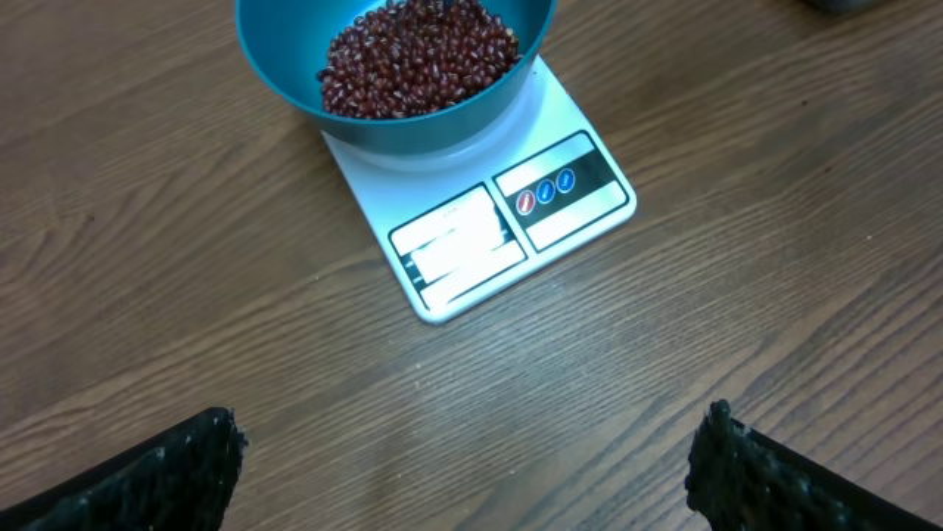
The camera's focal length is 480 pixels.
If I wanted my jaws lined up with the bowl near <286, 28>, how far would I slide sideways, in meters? Left: 0.109 meters
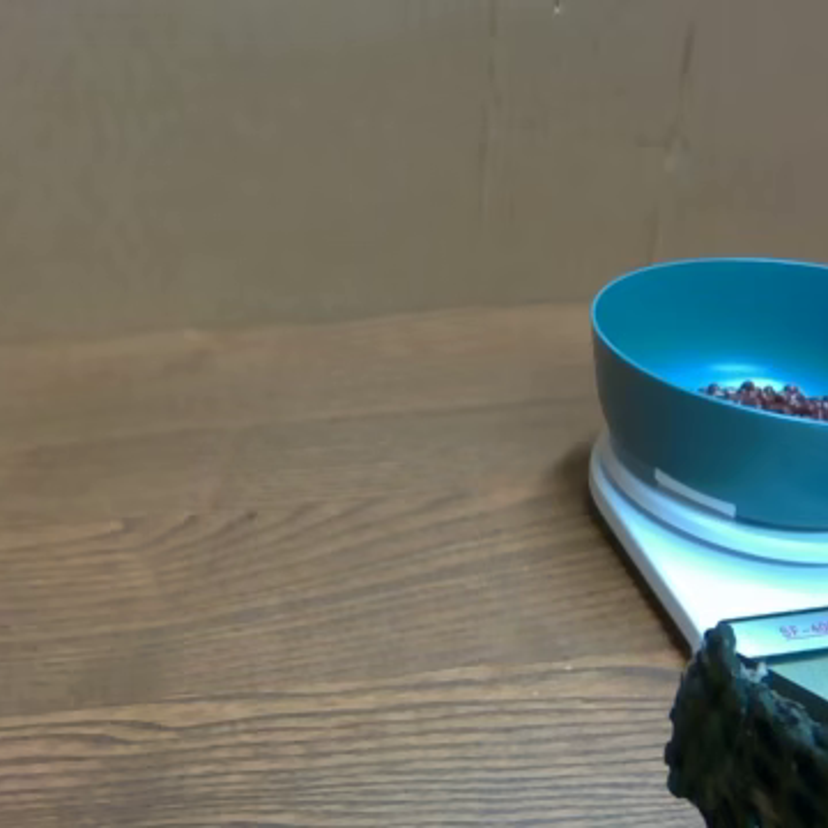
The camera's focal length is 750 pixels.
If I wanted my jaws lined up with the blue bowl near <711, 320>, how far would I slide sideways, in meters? Right: 0.203 meters
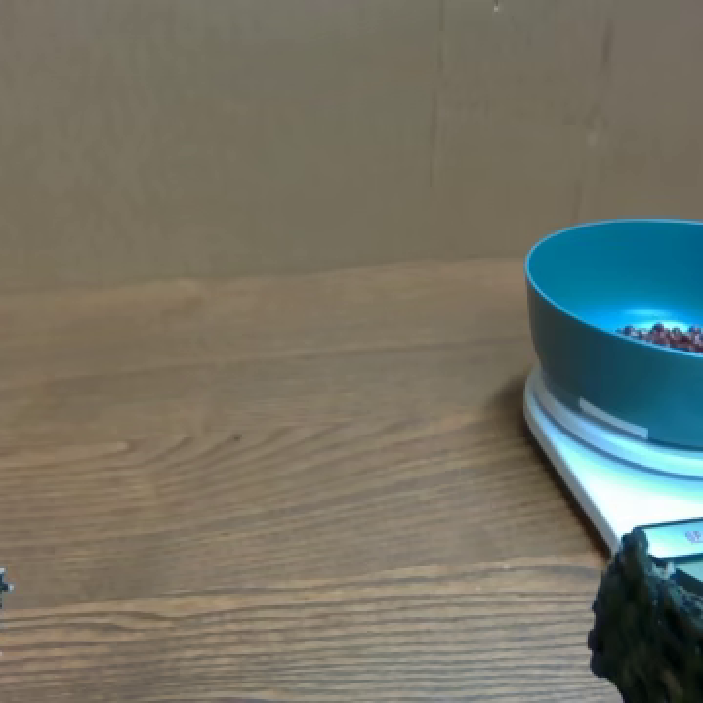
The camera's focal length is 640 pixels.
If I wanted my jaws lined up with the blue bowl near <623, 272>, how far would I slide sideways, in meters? Right: 0.200 meters
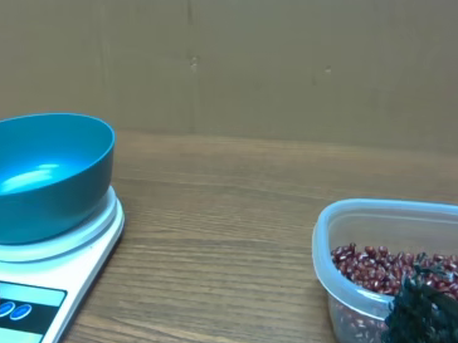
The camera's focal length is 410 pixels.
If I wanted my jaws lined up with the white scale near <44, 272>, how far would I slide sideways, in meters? Left: 0.128 meters
